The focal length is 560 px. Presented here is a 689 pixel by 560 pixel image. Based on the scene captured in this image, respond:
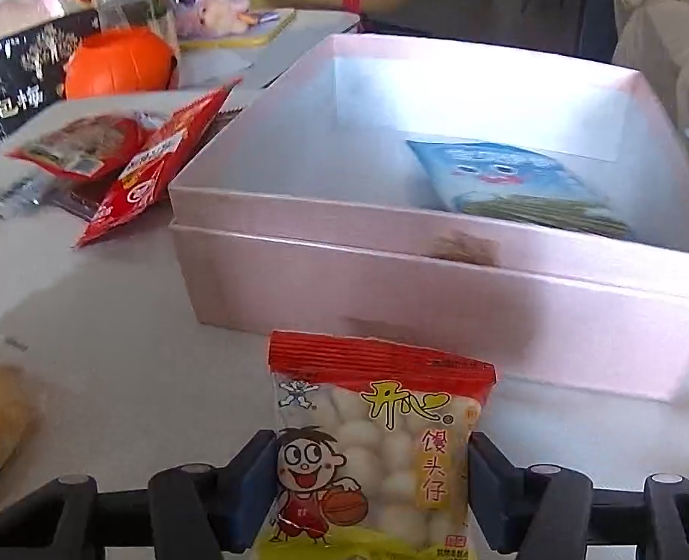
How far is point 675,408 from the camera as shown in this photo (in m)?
0.182

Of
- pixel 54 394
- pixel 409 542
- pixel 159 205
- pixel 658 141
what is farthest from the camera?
pixel 159 205

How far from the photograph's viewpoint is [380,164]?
321 millimetres

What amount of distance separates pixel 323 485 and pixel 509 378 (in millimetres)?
108

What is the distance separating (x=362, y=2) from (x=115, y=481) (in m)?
1.822

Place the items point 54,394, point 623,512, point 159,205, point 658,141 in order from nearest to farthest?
1. point 623,512
2. point 54,394
3. point 658,141
4. point 159,205

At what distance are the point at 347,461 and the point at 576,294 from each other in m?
0.103

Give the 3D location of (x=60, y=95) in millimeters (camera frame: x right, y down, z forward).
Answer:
(-410, -270, 696)

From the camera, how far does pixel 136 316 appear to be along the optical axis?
0.789ft

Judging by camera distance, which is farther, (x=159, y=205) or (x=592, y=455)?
(x=159, y=205)

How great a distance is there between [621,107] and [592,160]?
0.040m

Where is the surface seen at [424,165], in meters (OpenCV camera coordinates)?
(0.041, -0.059, 0.283)

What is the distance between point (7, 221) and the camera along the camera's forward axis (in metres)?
0.316

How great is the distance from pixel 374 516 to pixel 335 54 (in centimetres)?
29.5

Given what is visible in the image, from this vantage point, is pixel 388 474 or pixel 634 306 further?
pixel 634 306

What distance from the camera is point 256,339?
225 millimetres

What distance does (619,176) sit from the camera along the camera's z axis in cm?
30.3

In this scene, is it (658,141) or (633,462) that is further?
(658,141)

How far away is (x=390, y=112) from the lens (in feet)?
1.151

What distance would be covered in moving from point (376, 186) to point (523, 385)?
0.480 ft

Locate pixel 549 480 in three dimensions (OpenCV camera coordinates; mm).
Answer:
(35, 35, 88)

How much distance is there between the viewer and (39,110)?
0.690 meters

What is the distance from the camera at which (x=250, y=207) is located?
0.627ft
